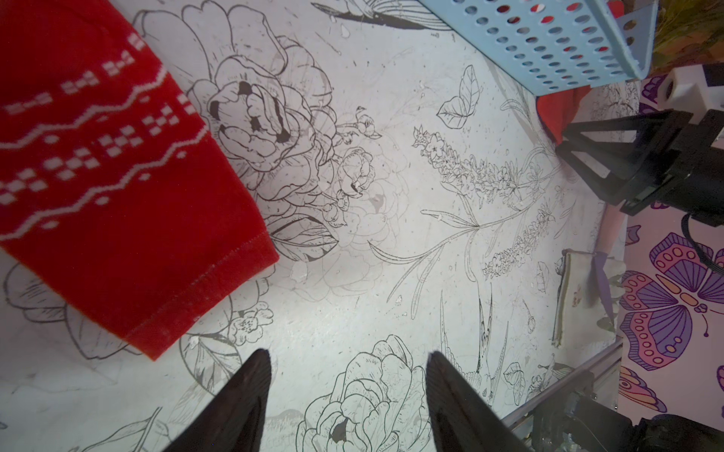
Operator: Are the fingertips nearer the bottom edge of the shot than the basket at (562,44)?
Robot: yes
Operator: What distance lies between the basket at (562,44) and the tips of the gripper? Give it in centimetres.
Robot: 27.4 centimeters
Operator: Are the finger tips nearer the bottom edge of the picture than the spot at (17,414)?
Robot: no
